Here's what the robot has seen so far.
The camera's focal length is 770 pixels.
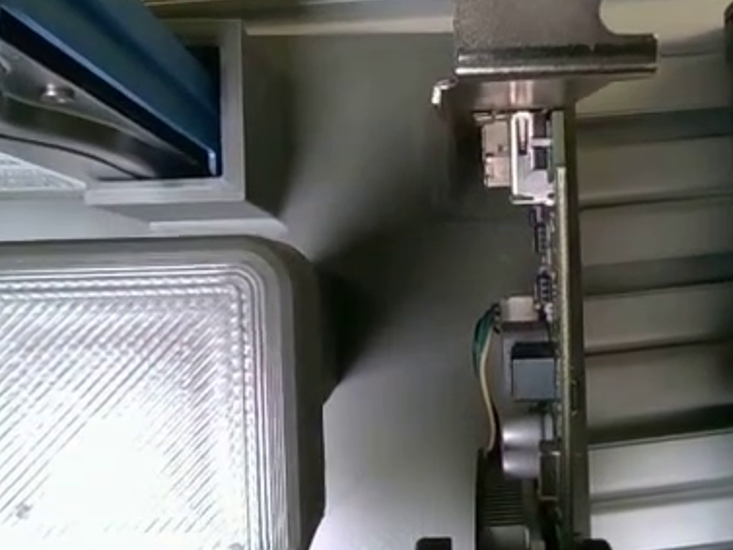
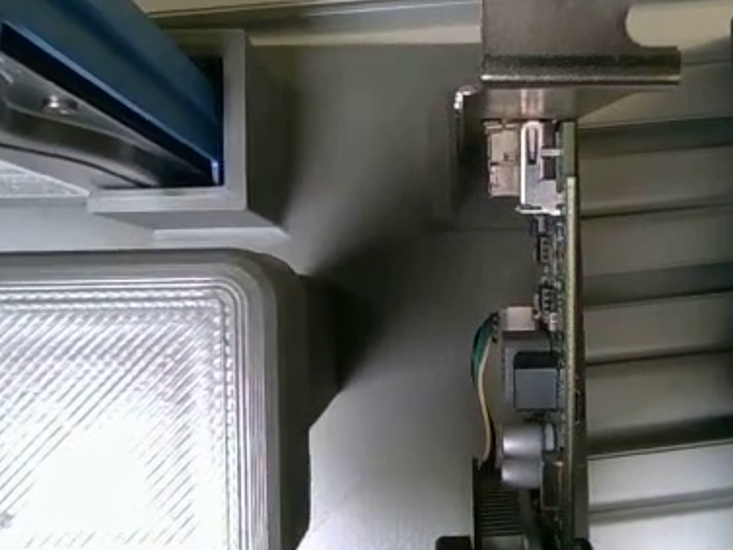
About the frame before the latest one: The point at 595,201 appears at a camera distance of 20.1 centimetres.
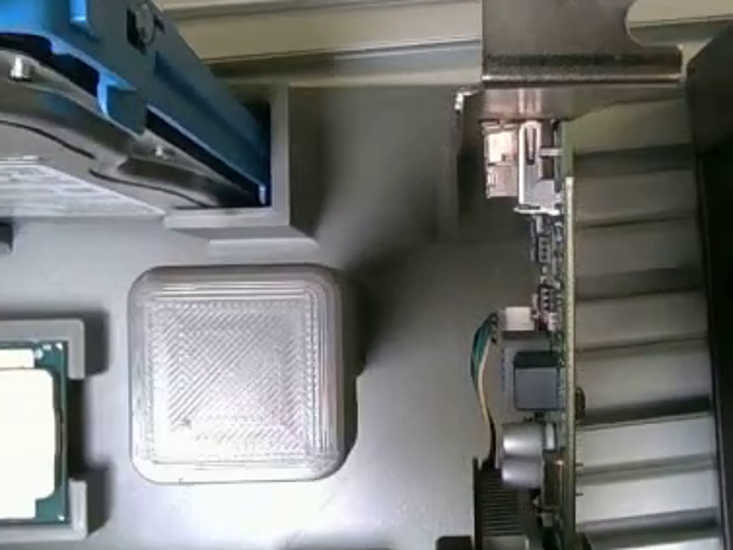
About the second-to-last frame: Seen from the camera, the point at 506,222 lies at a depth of 19.5 centimetres.
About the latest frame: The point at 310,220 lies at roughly 23.6 centimetres from the camera.
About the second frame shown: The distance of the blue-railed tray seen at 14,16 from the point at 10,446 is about 5.3 centimetres.
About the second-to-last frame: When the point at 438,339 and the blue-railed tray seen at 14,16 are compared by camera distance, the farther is the point at 438,339.
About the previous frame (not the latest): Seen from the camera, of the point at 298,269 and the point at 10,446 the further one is the point at 298,269.
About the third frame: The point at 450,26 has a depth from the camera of 24.4 centimetres.
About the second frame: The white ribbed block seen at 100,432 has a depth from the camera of 5.9 centimetres.
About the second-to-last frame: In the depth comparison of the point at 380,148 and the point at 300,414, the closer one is the point at 300,414.
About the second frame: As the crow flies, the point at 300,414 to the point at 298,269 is 13.5 centimetres.
